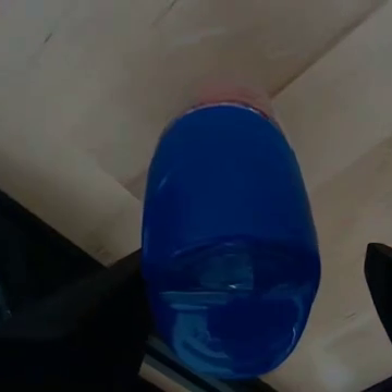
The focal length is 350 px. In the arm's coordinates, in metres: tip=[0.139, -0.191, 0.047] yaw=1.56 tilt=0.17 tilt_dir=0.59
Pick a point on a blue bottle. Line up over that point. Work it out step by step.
Blue bottle: pixel (230, 233)
Where the gripper would land: (269, 260)
Offset right in the image ≈ -0.013 m
Offset up in the image ≈ 0.031 m
Image right, in the arm's axes = (cos(yaw), sin(yaw)) = (cos(1.56), sin(1.56)) = (0.011, 1.000)
Image up, in the arm's axes = (-sin(yaw), cos(yaw)) = (-1.000, 0.011)
Move = offset right · image right + offset up · image up = -0.013 · (0.011, 1.000) + 0.031 · (-1.000, 0.011) = (-0.031, -0.013) m
Goal = tip + move = (0.139, -0.191) + (-0.031, -0.013) = (0.108, -0.204) m
Distance to move = √((-0.031)² + (-0.013)²) = 0.034 m
Already lined up (within 0.02 m)? 0.034 ≥ 0.02, so no
